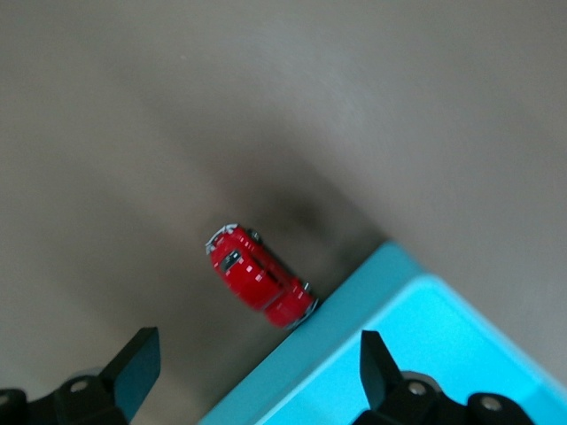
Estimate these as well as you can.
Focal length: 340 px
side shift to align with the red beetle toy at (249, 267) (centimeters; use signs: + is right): -1.9
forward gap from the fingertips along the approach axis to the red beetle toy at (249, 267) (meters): 0.129
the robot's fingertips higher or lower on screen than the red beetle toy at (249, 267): lower
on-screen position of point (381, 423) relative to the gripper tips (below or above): below
